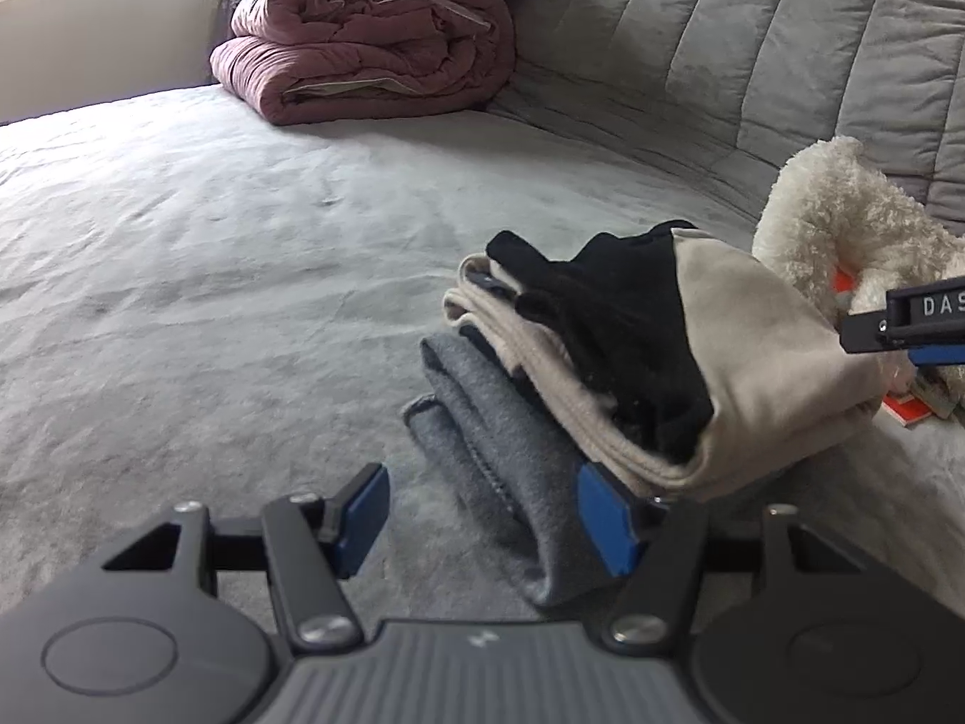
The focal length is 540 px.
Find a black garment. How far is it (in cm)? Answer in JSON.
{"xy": [615, 311], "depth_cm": 22.0}
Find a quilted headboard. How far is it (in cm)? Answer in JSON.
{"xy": [769, 4], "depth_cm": 57.1}
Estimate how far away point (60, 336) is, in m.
0.271
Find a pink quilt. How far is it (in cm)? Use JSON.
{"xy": [337, 36], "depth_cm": 81.4}
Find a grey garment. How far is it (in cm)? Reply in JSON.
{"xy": [511, 462], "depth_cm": 19.9}
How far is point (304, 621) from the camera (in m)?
0.063
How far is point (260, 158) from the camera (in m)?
0.616
